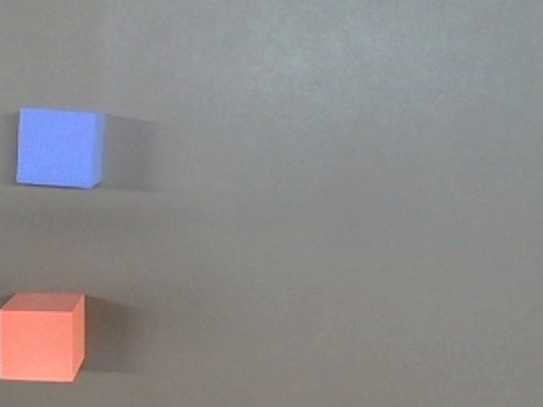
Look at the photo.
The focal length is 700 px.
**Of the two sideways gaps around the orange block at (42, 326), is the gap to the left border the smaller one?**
Yes.

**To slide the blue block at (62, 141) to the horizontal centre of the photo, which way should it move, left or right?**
Right.

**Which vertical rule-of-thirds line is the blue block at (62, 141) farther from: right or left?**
Right.

